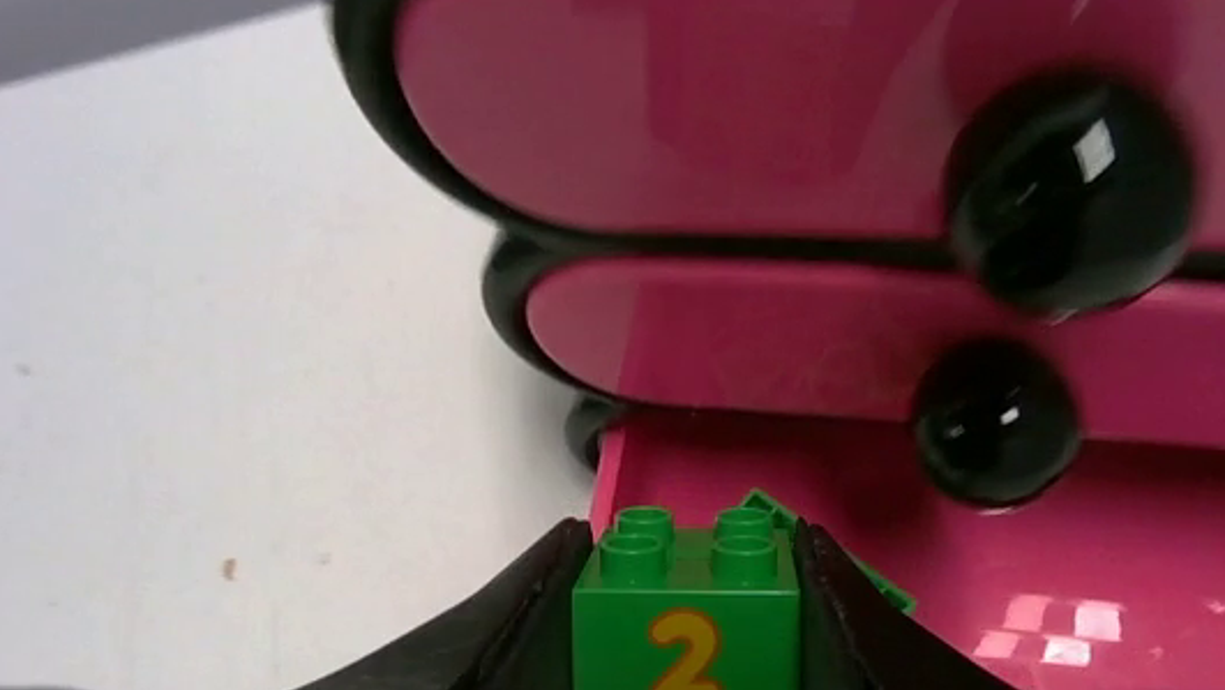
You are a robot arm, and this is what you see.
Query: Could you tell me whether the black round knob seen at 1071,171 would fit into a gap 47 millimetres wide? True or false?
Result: true
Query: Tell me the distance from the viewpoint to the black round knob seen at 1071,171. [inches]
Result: around 4.1 inches
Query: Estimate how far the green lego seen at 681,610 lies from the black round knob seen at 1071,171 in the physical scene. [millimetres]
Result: around 72 millimetres
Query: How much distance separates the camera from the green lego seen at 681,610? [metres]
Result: around 0.120 metres
